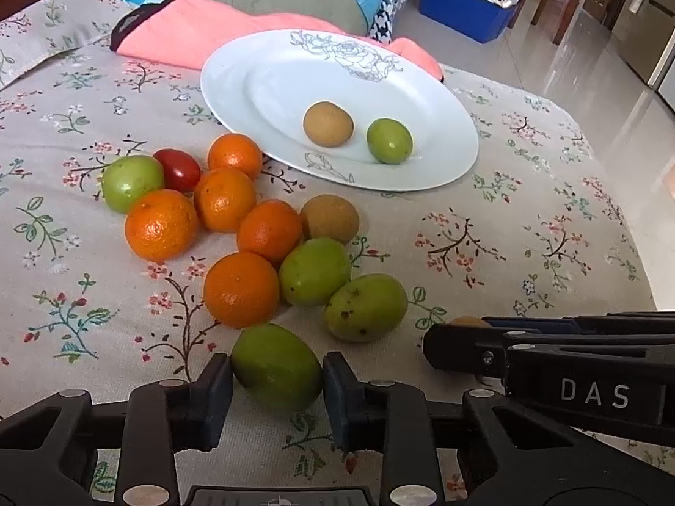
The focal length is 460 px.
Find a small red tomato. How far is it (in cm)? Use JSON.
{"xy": [178, 169], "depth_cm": 23.3}
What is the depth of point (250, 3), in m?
0.475
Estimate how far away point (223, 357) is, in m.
0.137
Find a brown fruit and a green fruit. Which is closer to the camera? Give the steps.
Brown fruit: at (329, 218), depth ≈ 21.8 cm
Green fruit: at (275, 365), depth ≈ 14.1 cm
Depths: 14.1 < 21.8
Closer to the camera: green fruit
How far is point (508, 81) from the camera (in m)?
1.379
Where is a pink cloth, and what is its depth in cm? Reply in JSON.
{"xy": [182, 27], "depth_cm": 34.5}
